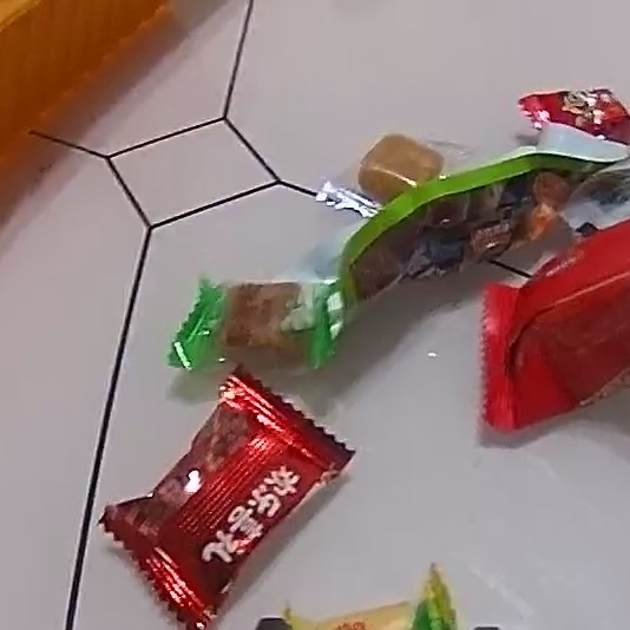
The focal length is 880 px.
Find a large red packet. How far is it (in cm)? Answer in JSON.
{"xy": [612, 314], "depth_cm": 19.9}
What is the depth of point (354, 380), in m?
0.229
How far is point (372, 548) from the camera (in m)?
0.199
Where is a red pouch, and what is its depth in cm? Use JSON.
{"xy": [258, 458], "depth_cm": 19.4}
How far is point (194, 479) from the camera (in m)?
0.186
